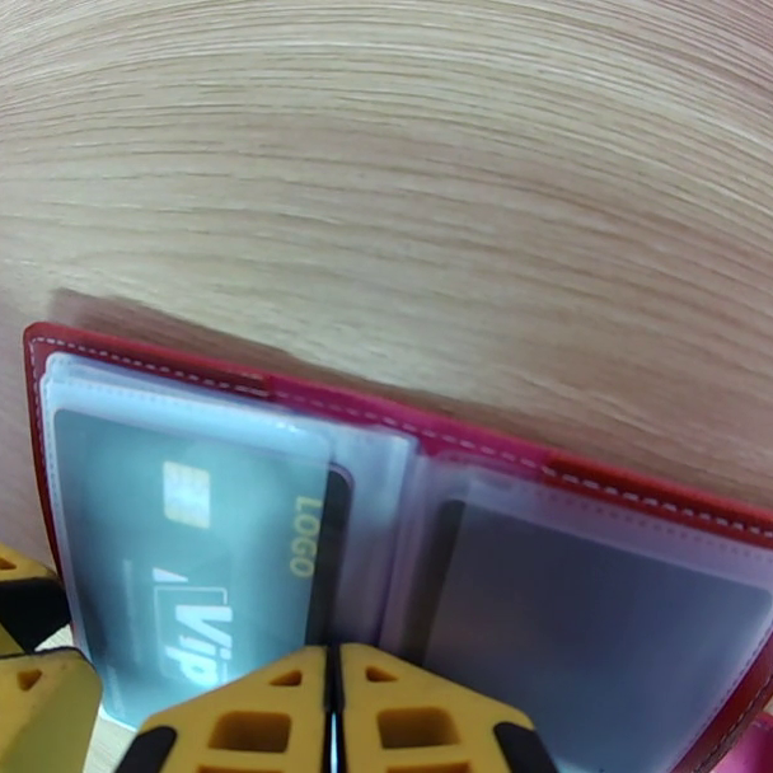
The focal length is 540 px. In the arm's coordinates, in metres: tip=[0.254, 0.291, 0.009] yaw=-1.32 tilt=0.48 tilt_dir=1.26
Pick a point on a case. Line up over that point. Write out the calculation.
Case: pixel (636, 610)
Spot straight below the gripper: (352, 652)
Gap right in the picture ≈ 0.048 m
Gap up in the picture ≈ 0.022 m
Picture right, in the arm's axes = (cos(yaw), sin(yaw)) = (cos(-1.32), sin(-1.32)) = (0.248, -0.969)
Picture up, in the arm's axes = (-sin(yaw), cos(yaw)) = (0.969, 0.248)
Move = gap right × picture right + gap up × picture up = 0.048 × (0.248, -0.969) + 0.022 × (0.969, 0.248) = (0.033, -0.041) m
Target = tip + move = (0.254, 0.291) + (0.033, -0.041) = (0.287, 0.250) m
Length of the move = √(0.033² + (-0.041)²) = 0.053 m
Lined up before the move (within 0.02 m)? 0.053 ≥ 0.02, so no
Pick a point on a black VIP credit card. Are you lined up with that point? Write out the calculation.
Black VIP credit card: pixel (206, 543)
Spot straight below the gripper: (352, 652)
Gap right in the picture ≈ -0.023 m
Gap up in the picture ≈ 0.023 m
Picture right, in the arm's axes = (cos(yaw), sin(yaw)) = (cos(-1.32), sin(-1.32)) = (0.248, -0.969)
Picture up, in the arm's axes = (-sin(yaw), cos(yaw)) = (0.969, 0.248)
Move = gap right × picture right + gap up × picture up = -0.023 × (0.248, -0.969) + 0.023 × (0.969, 0.248) = (0.017, 0.028) m
Target = tip + move = (0.254, 0.291) + (0.017, 0.028) = (0.271, 0.319) m
Length of the move = √(0.017² + 0.028²) = 0.033 m
Lined up (within 0.02 m)? 0.033 ≥ 0.02, so no
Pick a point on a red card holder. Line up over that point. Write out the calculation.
Red card holder: pixel (657, 505)
Spot straight below the gripper: (352, 652)
Gap right in the picture ≈ 0.047 m
Gap up in the picture ≈ 0.040 m
Picture right, in the arm's axes = (cos(yaw), sin(yaw)) = (cos(-1.32), sin(-1.32)) = (0.248, -0.969)
Picture up, in the arm's axes = (-sin(yaw), cos(yaw)) = (0.969, 0.248)
Move = gap right × picture right + gap up × picture up = 0.047 × (0.248, -0.969) + 0.040 × (0.969, 0.248) = (0.050, -0.036) m
Target = tip + move = (0.254, 0.291) + (0.050, -0.036) = (0.304, 0.255) m
Length of the move = √(0.050² + (-0.036)²) = 0.062 m
Lined up before the move (within 0.02 m)? 0.062 ≥ 0.02, so no
